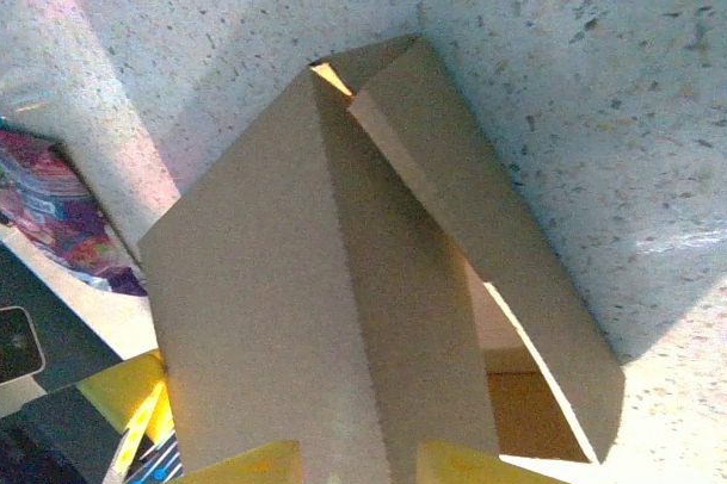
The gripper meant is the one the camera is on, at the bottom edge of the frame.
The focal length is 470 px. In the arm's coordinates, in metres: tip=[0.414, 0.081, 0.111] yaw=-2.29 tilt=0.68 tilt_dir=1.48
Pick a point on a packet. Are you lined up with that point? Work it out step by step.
Packet: at (39, 203)
Where the gripper would land if lowered vertically: (495, 255)
Gap right in the image ~ -0.320 m
Gap up in the image ~ -0.111 m, ignoring height (the point only appears above the landing spot because of the viewpoint)
Image right, in the arm's axes = (cos(yaw), sin(yaw)) = (cos(-2.29), sin(-2.29)) = (-0.659, -0.752)
Image up, in the arm's axes = (-sin(yaw), cos(yaw)) = (0.752, -0.659)
Move = gap right * image right + gap up * image up = -0.320 * (-0.659, -0.752) + (-0.111) * (0.752, -0.659) = (0.127, 0.314) m
Goal = tip + move = (0.414, 0.081) + (0.127, 0.314) = (0.541, 0.395) m
Distance to move = sqrt(0.127**2 + 0.314**2) = 0.339 m
Lined up (within 0.02 m)? 0.339 >= 0.02, so no
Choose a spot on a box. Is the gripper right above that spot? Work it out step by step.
Box: at (256, 274)
Where the gripper would land if lowered vertically: (495, 255)
Gap right in the image ~ -0.065 m
Gap up in the image ~ -0.017 m
Image right, in the arm's axes = (cos(yaw), sin(yaw)) = (cos(-2.29), sin(-2.29)) = (-0.659, -0.752)
Image up, in the arm's axes = (-sin(yaw), cos(yaw)) = (0.752, -0.659)
Move = gap right * image right + gap up * image up = -0.065 * (-0.659, -0.752) + (-0.017) * (0.752, -0.659) = (0.030, 0.060) m
Goal = tip + move = (0.414, 0.081) + (0.030, 0.060) = (0.444, 0.141) m
Distance to move = sqrt(0.030**2 + 0.060**2) = 0.067 m
Lined up (within 0.02 m)? 0.067 >= 0.02, so no
